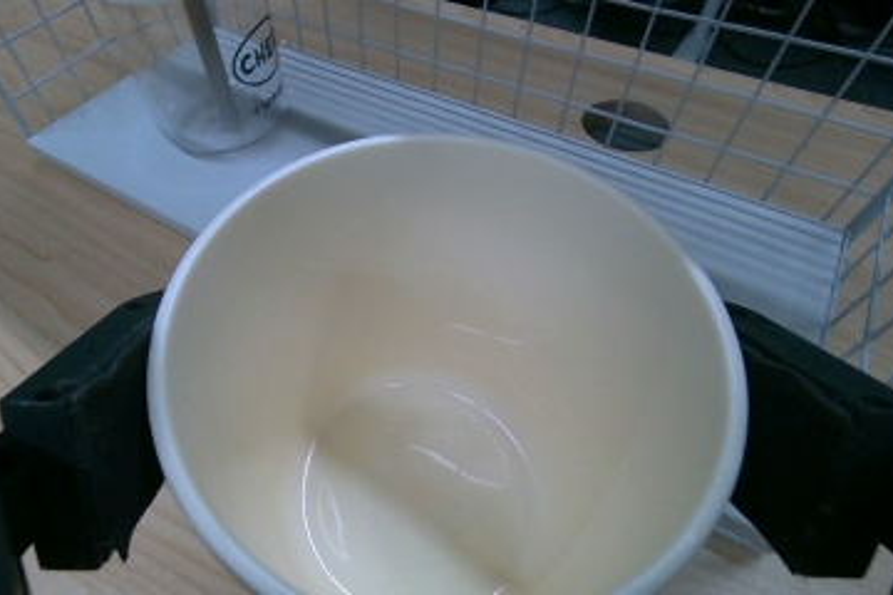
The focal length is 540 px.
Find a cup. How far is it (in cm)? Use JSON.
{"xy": [455, 308], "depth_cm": 12.2}
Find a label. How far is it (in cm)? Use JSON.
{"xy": [259, 58], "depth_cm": 25.1}
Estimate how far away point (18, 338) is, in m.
0.242
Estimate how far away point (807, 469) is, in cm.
6.6
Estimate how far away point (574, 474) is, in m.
0.103
